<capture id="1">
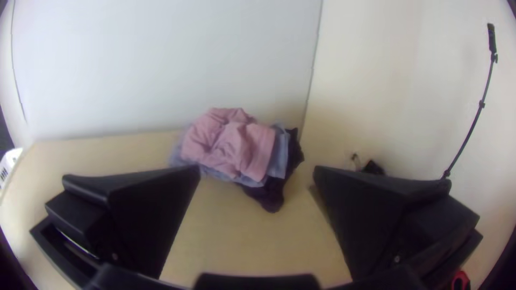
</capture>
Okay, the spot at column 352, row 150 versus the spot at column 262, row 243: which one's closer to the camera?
In this photo, of the spot at column 352, row 150 and the spot at column 262, row 243, the one closer to the camera is the spot at column 262, row 243.
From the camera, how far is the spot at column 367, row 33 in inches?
The distance from the camera to the spot at column 367, row 33 is 29.8 inches.
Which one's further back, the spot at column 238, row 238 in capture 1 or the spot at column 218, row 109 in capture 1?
Given the spot at column 238, row 238 in capture 1 and the spot at column 218, row 109 in capture 1, the farther one from the lens is the spot at column 218, row 109 in capture 1.
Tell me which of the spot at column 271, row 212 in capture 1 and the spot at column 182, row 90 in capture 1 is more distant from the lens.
Of the spot at column 271, row 212 in capture 1 and the spot at column 182, row 90 in capture 1, the camera is farther from the spot at column 182, row 90 in capture 1.
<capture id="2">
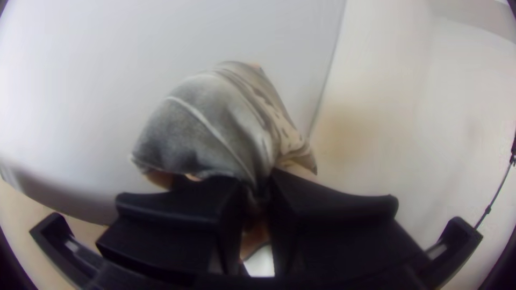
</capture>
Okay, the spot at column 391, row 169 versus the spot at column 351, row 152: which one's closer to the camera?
Of the spot at column 391, row 169 and the spot at column 351, row 152, the lower depth value goes to the spot at column 391, row 169.
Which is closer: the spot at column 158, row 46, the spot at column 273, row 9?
Weighing the spot at column 158, row 46 against the spot at column 273, row 9 for camera distance, the nearer is the spot at column 158, row 46.
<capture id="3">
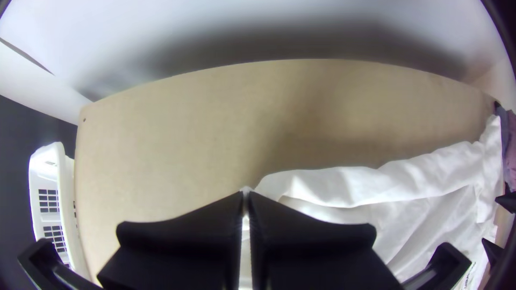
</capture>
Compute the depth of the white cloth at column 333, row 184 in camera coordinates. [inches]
The camera sees the white cloth at column 333, row 184 at a depth of 5.9 inches.
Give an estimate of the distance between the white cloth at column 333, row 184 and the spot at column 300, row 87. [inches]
A string stretched from the white cloth at column 333, row 184 to the spot at column 300, row 87 would measure 4.0 inches.
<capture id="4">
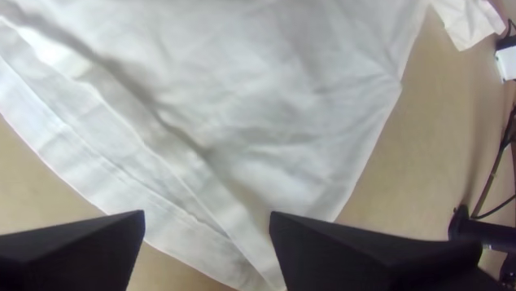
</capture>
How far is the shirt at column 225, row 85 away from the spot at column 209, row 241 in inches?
The direct distance between the shirt at column 225, row 85 and the spot at column 209, row 241 works out to 4.0 inches.
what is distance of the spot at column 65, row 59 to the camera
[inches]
In this image, the depth of the spot at column 65, row 59 is roughly 5.5 inches.
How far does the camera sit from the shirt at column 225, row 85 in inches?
The range from the camera to the shirt at column 225, row 85 is 6.9 inches.
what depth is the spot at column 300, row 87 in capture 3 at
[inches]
From where the picture was taken, the spot at column 300, row 87 in capture 3 is about 6.9 inches away.
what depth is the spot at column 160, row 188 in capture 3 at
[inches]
The depth of the spot at column 160, row 188 in capture 3 is 7.0 inches.
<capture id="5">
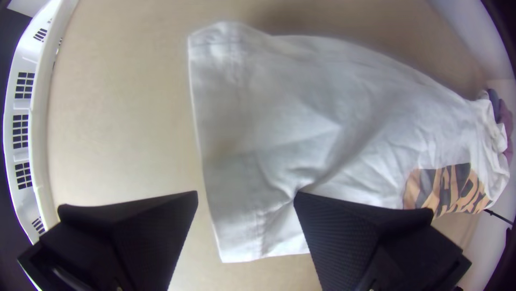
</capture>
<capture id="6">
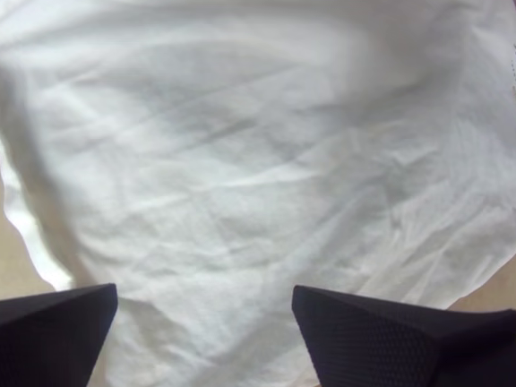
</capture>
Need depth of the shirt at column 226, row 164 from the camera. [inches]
The depth of the shirt at column 226, row 164 is 6.0 inches.
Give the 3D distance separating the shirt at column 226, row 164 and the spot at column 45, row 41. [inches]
Between the shirt at column 226, row 164 and the spot at column 45, row 41, the distance is 5.0 inches.
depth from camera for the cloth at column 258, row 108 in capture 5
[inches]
Relative to the camera, the cloth at column 258, row 108 in capture 5 sits at a depth of 5.0 inches.
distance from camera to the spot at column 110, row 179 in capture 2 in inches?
The z-distance from the camera to the spot at column 110, row 179 in capture 2 is 17.3 inches.
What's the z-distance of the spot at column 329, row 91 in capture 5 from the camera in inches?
The estimated depth of the spot at column 329, row 91 in capture 5 from the camera is 4.8 inches.
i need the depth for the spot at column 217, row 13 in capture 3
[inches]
From the lens, the spot at column 217, row 13 in capture 3 is about 11.5 inches away.
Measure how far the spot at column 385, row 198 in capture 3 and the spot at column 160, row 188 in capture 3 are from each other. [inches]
As the crow flies, the spot at column 385, row 198 in capture 3 to the spot at column 160, row 188 in capture 3 is 9.1 inches.
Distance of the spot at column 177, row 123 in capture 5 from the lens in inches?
Relative to the camera, the spot at column 177, row 123 in capture 5 sits at a depth of 5.5 inches.
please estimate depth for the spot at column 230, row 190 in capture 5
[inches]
Relative to the camera, the spot at column 230, row 190 in capture 5 sits at a depth of 5.3 inches.
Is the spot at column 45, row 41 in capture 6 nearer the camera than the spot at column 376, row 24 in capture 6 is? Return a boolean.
True
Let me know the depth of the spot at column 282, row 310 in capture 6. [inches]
Measured from the camera, the spot at column 282, row 310 in capture 6 is 6.3 inches away.
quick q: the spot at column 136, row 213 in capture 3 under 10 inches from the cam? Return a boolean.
True
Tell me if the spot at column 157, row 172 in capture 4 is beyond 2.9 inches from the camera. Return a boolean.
True
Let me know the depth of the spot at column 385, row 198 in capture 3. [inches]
The photo places the spot at column 385, row 198 in capture 3 at a depth of 5.5 inches.
